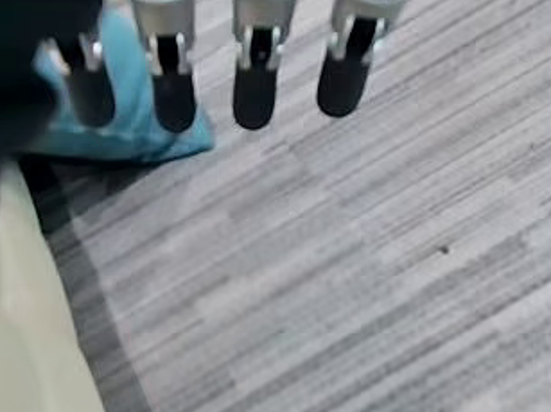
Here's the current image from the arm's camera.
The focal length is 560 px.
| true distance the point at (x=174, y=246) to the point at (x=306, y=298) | 213 millimeters |
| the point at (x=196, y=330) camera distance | 739 millimeters |
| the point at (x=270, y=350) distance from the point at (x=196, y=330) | 105 millimeters |
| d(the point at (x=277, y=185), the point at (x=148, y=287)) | 236 millimeters |
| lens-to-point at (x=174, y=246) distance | 812 millimeters |
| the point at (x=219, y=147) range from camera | 882 millimeters |
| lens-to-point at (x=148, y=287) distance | 788 millimeters |
